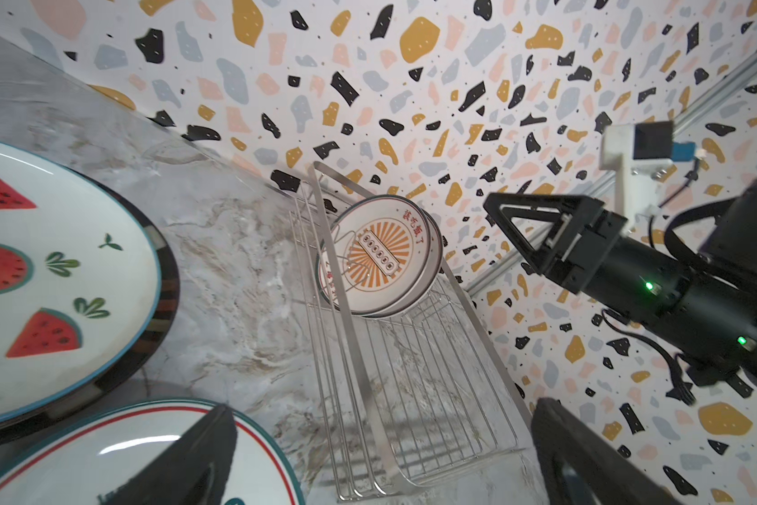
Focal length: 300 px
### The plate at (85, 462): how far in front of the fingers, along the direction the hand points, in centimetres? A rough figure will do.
5 centimetres

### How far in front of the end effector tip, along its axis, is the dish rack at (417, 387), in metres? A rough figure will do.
0.26 metres

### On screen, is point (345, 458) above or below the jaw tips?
below

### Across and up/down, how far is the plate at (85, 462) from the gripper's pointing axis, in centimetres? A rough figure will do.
19 centimetres to the left, 11 centimetres down

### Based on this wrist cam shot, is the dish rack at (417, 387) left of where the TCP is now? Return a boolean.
false

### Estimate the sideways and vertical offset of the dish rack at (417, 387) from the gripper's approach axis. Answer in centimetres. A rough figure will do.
5 centimetres to the right, 31 centimetres down

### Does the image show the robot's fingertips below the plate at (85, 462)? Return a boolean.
false

